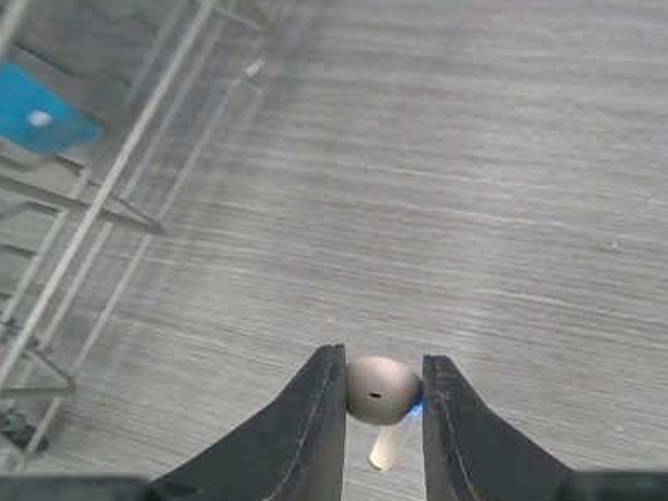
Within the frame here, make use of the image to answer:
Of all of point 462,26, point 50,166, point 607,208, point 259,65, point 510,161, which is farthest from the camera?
point 50,166

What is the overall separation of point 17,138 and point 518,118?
0.216 meters

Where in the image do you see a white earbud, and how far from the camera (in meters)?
(382, 392), 0.146 meters

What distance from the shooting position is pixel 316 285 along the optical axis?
34.0cm

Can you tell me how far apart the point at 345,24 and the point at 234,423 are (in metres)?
0.216

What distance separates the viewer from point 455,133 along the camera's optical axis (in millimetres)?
328

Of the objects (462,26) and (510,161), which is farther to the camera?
(462,26)

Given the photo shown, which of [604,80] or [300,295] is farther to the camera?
[300,295]

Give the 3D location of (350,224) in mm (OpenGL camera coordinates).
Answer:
(9, 13, -339)

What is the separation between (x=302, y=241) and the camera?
34.7cm

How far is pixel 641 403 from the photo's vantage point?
0.275m

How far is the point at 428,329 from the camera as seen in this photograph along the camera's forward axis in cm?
31.5

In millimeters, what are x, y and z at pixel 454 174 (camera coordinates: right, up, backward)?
(59, 37, -325)

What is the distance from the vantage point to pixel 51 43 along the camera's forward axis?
16.87 inches

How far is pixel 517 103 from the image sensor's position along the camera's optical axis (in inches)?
12.59

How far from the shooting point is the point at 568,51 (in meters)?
0.316

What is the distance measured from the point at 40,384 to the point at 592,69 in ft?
1.108

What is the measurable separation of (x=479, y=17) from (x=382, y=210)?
0.108m
